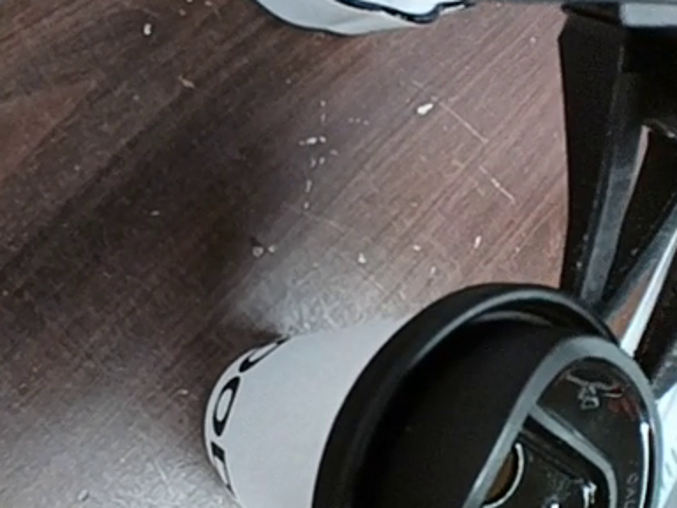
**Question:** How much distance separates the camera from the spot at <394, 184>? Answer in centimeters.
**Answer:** 24.5 centimeters, roughly.

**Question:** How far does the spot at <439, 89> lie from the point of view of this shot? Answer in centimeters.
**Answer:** Approximately 26.4 centimeters.

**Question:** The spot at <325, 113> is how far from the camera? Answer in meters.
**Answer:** 0.231 meters or so.

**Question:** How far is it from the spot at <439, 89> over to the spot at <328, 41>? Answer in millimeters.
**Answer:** ~60 millimeters

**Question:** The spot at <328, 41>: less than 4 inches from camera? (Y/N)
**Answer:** N

